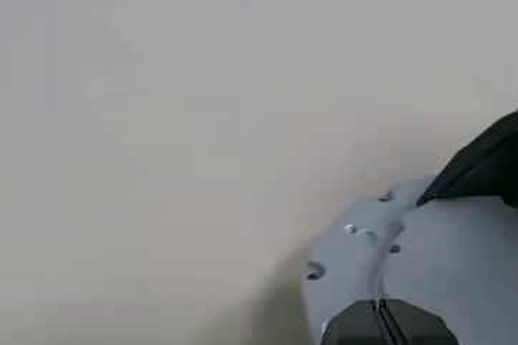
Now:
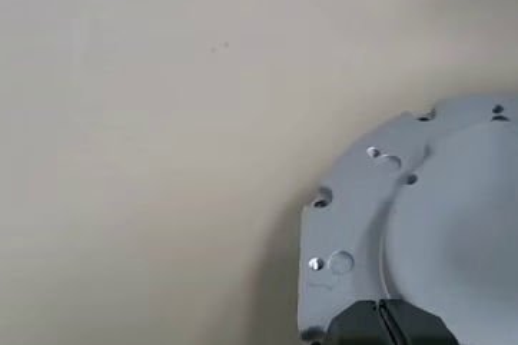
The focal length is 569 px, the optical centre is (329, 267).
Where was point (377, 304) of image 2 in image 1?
on the gripper
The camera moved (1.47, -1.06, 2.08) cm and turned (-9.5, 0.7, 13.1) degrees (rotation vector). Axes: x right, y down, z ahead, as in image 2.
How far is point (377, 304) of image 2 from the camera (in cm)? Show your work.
Same point in image 1: it moves with the camera, so can't triangulate
Depth ≈ 9.2 cm
